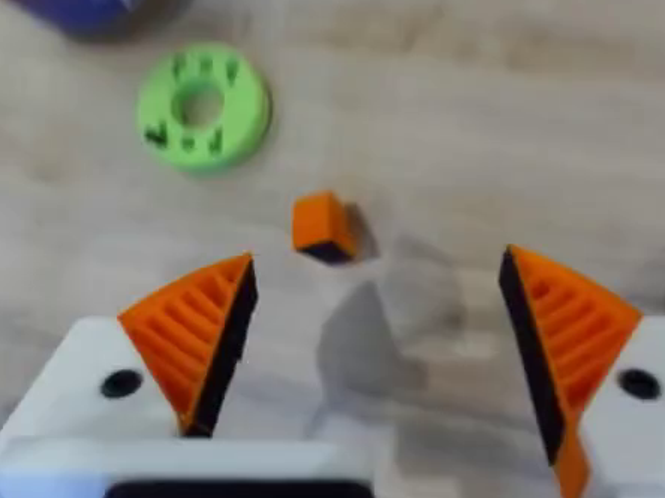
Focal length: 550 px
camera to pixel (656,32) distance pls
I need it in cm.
33.8 cm

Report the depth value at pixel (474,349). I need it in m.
0.326 m

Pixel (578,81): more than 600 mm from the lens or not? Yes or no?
No

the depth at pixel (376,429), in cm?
33.1 cm

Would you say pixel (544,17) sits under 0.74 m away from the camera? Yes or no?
Yes

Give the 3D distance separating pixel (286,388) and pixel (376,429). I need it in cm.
6.1 cm

